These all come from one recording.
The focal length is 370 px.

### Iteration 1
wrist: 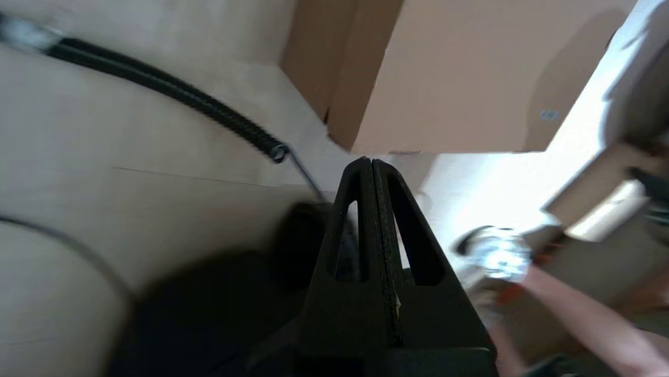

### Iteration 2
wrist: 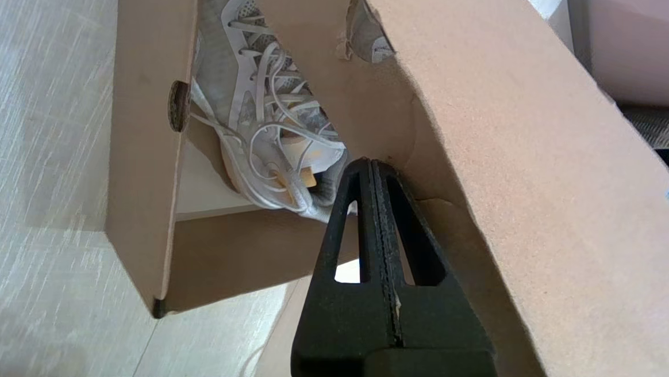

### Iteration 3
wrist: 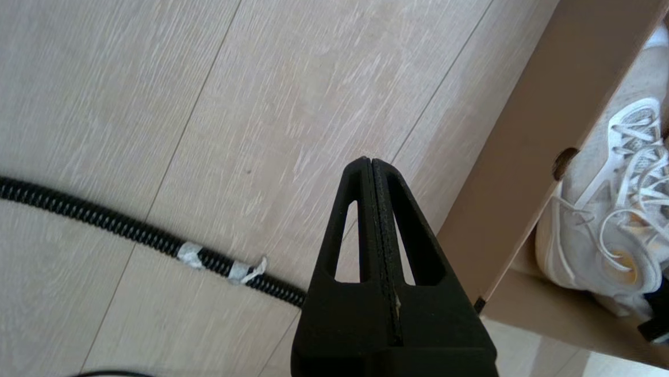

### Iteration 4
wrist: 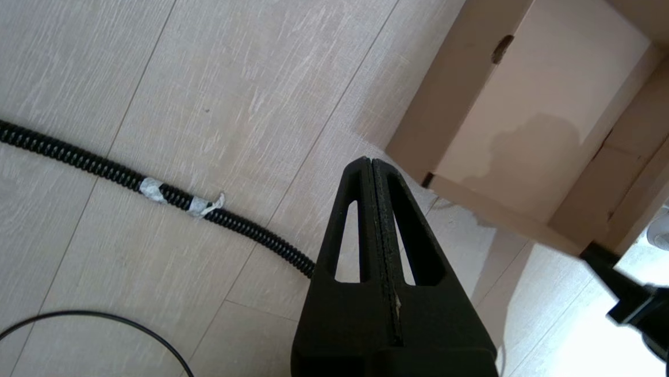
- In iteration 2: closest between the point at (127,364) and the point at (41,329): point at (41,329)
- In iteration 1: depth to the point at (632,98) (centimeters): 94.4
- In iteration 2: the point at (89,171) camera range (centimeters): 30.5
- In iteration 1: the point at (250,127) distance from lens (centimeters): 38.5
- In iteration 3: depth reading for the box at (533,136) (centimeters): 32.8
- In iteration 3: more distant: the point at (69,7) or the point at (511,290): point at (511,290)
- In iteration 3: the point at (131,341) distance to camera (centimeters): 45.0
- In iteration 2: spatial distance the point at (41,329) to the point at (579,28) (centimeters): 113.7
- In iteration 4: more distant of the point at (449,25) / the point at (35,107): point at (449,25)
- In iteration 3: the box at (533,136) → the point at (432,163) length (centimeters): 10.4
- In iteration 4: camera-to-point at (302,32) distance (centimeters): 41.2
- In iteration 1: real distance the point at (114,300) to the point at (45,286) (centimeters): 9.7
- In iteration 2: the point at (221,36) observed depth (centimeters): 25.9
